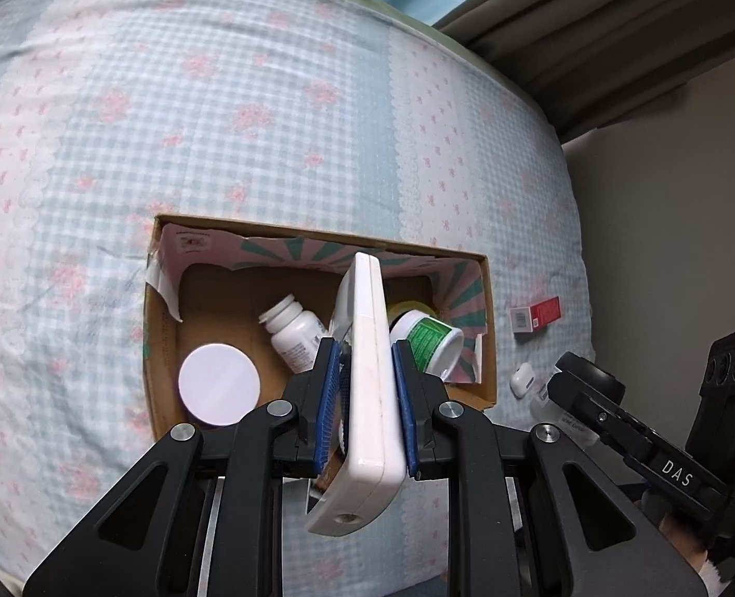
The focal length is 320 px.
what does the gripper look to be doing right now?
It's holding a long white object over an open cardboard box, either putting it in or taking it out.
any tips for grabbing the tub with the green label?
grip around its round sides, don't crush it
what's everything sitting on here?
It's all on a bed with a checked, floral-patterned sheet.
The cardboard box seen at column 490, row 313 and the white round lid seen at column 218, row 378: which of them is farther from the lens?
the cardboard box
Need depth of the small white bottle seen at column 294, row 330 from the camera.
approx. 0.28 m
